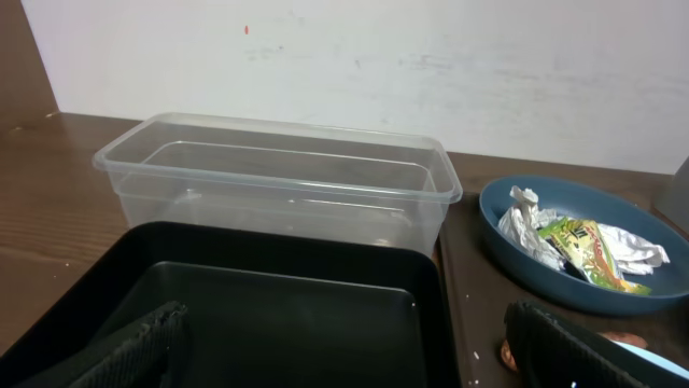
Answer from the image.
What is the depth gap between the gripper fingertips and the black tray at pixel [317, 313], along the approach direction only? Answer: 0.151 meters in the pointing direction.
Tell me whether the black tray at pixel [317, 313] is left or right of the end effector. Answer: Left, I think.
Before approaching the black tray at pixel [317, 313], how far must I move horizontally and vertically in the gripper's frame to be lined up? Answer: Move the gripper 0.025 meters left and 0.148 meters down.
